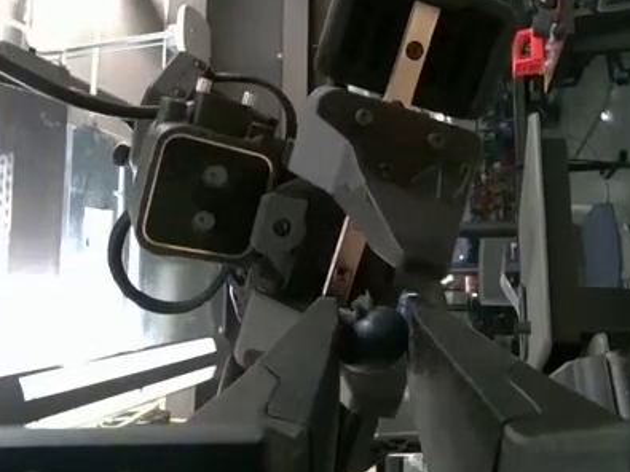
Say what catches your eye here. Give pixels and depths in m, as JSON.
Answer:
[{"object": "dark berry", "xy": [370, 335], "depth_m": 0.098}]

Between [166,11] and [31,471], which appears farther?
[166,11]

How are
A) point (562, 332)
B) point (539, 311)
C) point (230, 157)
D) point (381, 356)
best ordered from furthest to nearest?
1. point (539, 311)
2. point (562, 332)
3. point (230, 157)
4. point (381, 356)

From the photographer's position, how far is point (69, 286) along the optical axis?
7.176 feet

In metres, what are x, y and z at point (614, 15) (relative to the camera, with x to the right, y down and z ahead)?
(1.823, -1.343, 3.043)

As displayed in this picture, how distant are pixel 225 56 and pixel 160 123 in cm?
361.6

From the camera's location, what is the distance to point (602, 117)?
3.436 metres

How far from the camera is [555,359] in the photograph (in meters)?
0.851

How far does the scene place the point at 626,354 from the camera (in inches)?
15.08

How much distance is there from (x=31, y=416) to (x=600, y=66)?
12.380 feet

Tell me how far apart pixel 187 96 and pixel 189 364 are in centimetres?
221.6

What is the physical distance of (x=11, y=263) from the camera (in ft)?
6.223

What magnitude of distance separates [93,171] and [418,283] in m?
2.463

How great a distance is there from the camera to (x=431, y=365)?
0.083 metres

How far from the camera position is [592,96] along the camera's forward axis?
11.358ft

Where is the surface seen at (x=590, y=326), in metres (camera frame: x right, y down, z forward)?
(0.447, 0.146, 0.821)

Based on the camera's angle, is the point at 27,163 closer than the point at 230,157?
No

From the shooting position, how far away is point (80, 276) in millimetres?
2250
